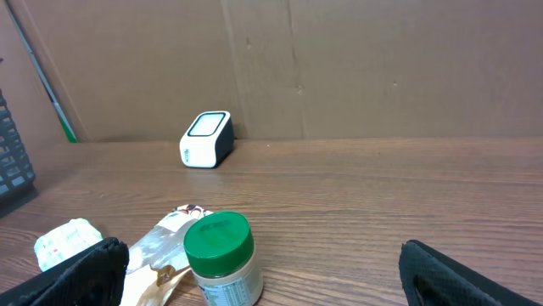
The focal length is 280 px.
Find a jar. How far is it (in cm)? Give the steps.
Pixel: (219, 242)
Opposite edges: (192, 269), (255, 253)
Apparent span = sqrt((255 - 192)^2 + (269 - 253)^2) = 65 px
Actual span ≈ 6.0 cm
Depth = focal length * actual span / apparent span = 280 * 6.0 / 65 = 25.8 cm
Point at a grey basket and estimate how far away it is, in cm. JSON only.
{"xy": [18, 175], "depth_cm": 54.9}
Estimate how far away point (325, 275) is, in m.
0.301
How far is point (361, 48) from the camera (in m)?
0.529
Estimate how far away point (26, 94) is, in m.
0.874
